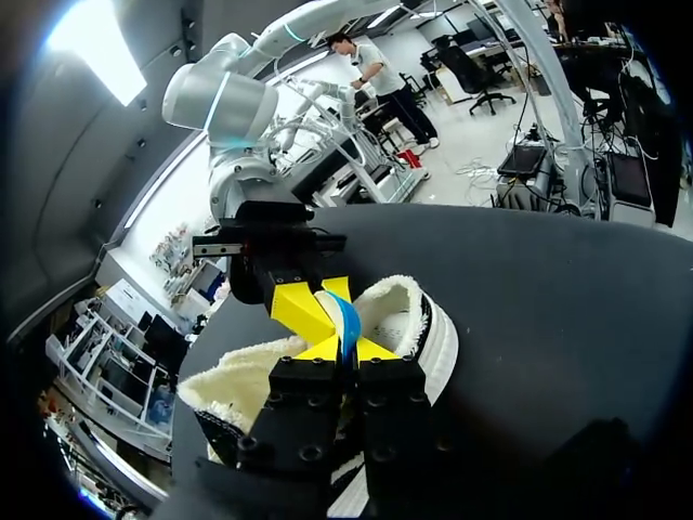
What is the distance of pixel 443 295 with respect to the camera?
0.555ft

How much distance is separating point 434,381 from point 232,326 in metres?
0.449

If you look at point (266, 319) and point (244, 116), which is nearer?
point (244, 116)

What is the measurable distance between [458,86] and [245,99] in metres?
3.958

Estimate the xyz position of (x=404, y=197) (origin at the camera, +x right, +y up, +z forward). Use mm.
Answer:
(446, 462, 1762)

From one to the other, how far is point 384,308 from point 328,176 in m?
1.216

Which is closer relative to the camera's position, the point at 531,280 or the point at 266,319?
the point at 531,280

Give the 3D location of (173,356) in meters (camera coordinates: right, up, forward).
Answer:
(-2.230, -1.298, 2.071)

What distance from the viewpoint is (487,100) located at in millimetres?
2004

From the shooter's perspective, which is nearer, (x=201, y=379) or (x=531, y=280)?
(x=201, y=379)

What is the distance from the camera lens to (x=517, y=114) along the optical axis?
1632 millimetres

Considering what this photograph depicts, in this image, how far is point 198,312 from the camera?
9.548 ft

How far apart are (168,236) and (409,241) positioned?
478.9cm

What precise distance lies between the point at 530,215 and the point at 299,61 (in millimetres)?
5646

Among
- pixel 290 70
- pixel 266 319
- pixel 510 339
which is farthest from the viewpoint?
pixel 290 70

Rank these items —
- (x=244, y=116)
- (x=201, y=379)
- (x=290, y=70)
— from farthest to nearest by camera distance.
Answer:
(x=290, y=70) → (x=244, y=116) → (x=201, y=379)

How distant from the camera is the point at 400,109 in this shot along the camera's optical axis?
1.968 meters

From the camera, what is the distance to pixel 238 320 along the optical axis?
425 millimetres

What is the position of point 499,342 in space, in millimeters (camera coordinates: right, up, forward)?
(95, -55, 114)

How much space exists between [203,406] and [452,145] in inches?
102.21

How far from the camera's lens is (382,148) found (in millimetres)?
1911

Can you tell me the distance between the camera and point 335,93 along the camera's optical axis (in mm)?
1366

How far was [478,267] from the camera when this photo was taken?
6.40 inches
